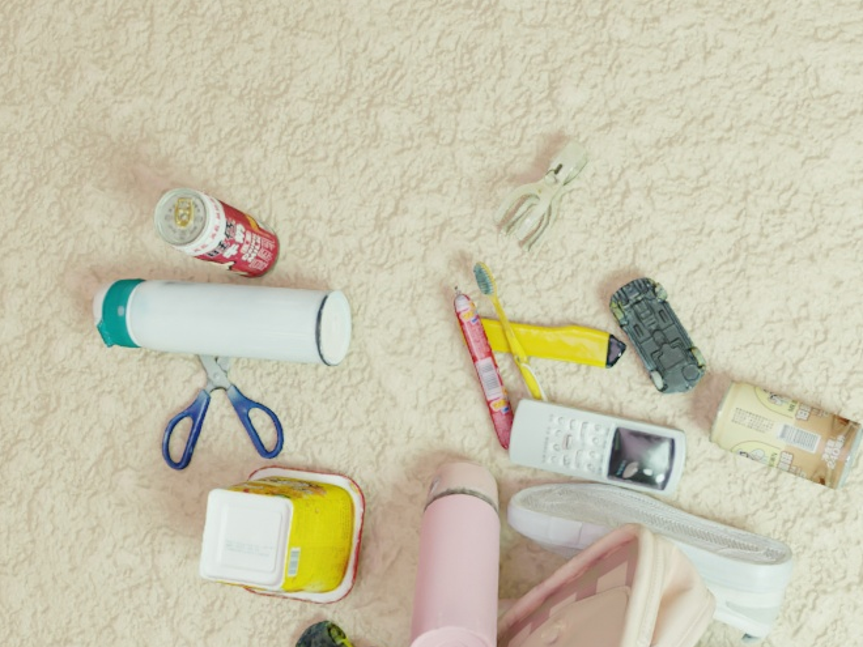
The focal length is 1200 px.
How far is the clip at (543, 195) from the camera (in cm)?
104.9
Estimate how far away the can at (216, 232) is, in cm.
103.7
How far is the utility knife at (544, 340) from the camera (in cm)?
104.3
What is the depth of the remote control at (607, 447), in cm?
101.7
